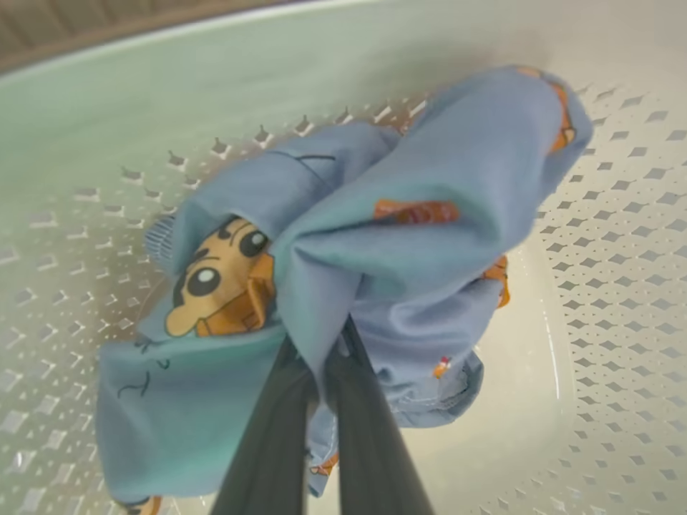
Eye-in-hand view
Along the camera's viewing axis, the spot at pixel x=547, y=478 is 19.4 centimeters out.
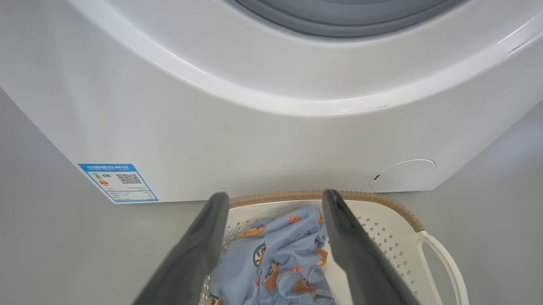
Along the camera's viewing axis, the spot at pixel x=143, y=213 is 37.6 centimeters out.
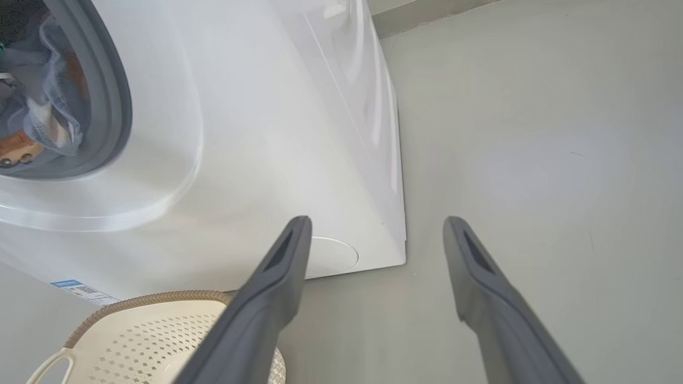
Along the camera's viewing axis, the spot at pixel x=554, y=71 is 54.0 centimeters out.
